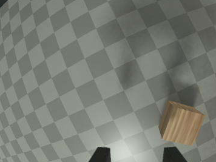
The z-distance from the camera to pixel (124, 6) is 17.2 cm.
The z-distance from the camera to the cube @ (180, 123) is 12.9 cm.
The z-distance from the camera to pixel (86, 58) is 18.8 cm.
